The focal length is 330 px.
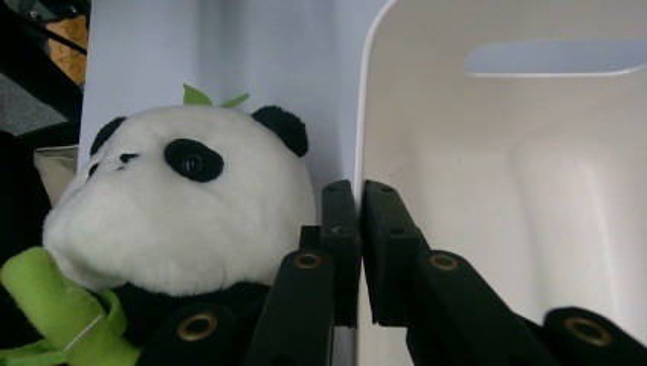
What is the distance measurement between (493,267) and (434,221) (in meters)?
0.049

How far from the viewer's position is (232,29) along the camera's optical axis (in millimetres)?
286

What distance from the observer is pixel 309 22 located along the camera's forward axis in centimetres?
28.2

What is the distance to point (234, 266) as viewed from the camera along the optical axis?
0.148 meters

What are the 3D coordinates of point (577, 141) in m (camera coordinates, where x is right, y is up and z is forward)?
(0.170, 0.029, 0.219)

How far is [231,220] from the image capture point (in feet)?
0.481

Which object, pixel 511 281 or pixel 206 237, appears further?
pixel 511 281

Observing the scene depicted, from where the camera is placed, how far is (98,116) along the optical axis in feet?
0.910

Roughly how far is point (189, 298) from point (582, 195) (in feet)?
0.837

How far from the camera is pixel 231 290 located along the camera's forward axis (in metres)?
0.148

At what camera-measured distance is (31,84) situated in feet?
1.495

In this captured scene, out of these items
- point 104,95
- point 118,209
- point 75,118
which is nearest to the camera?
point 118,209

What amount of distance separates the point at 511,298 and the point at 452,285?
0.629 ft

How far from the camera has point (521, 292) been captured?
21.8 centimetres

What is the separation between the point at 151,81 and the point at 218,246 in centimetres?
20.5

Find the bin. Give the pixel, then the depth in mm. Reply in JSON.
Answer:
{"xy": [536, 189], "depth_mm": 232}

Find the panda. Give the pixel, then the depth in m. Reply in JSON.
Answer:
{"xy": [174, 206], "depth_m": 0.139}

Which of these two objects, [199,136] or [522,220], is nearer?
[199,136]

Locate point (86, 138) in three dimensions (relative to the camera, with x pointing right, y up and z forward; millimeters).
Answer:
(-197, 39, 274)
